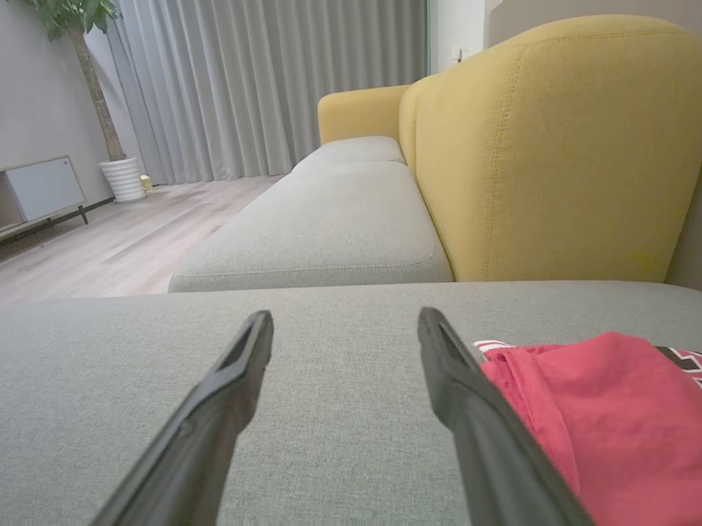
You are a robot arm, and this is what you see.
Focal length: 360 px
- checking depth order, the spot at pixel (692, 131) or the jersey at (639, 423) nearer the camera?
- the jersey at (639, 423)
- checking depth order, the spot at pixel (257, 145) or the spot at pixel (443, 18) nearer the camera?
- the spot at pixel (443, 18)
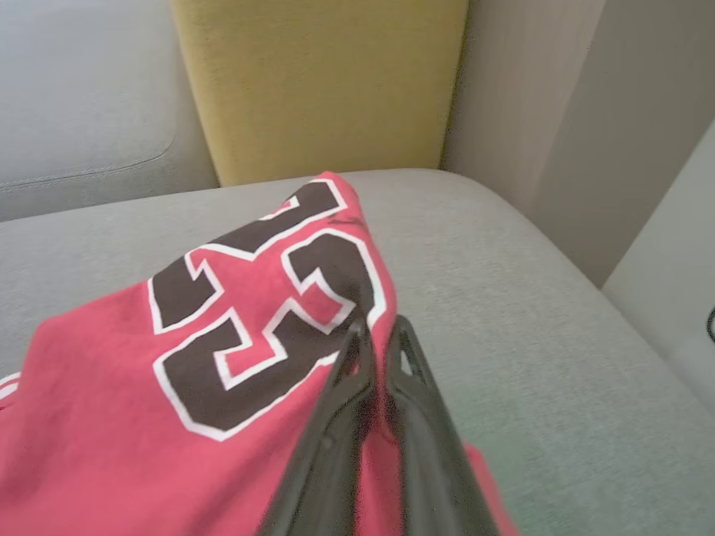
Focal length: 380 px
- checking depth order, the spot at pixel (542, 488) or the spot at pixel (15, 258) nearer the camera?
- the spot at pixel (542, 488)
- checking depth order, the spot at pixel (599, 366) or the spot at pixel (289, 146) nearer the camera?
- the spot at pixel (599, 366)
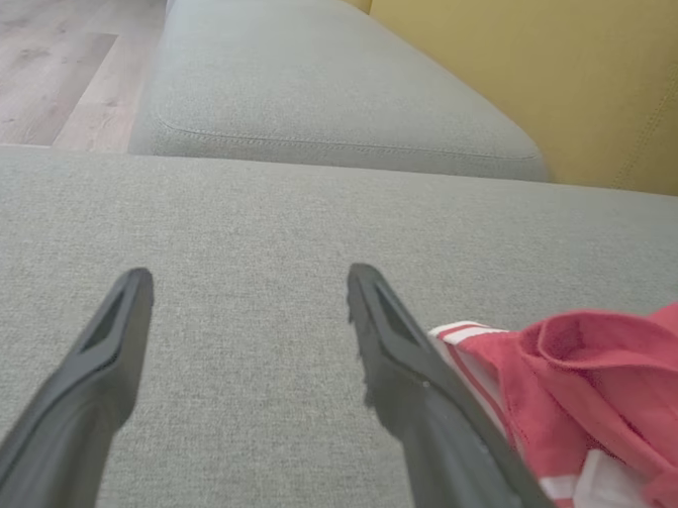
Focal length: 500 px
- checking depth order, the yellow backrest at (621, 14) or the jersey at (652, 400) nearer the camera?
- the jersey
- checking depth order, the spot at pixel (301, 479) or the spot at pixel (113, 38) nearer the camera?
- the spot at pixel (301, 479)
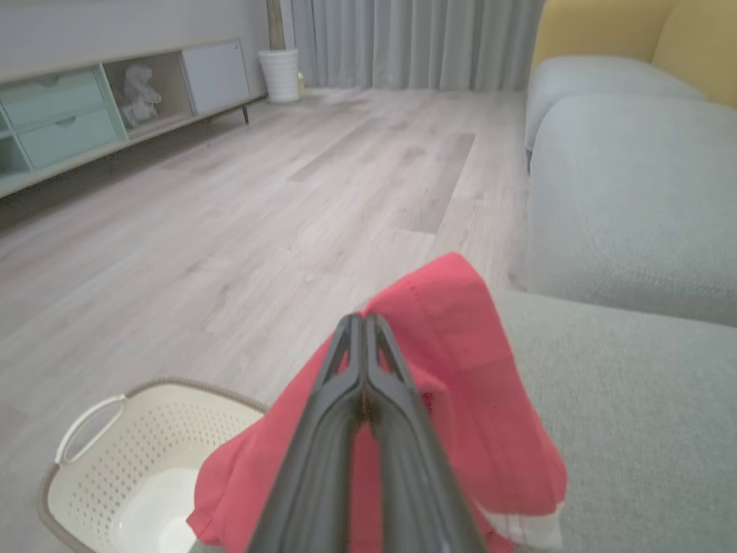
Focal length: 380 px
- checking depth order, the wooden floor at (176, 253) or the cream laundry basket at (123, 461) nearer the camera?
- the cream laundry basket
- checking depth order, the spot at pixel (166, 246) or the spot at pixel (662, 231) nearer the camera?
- the spot at pixel (662, 231)
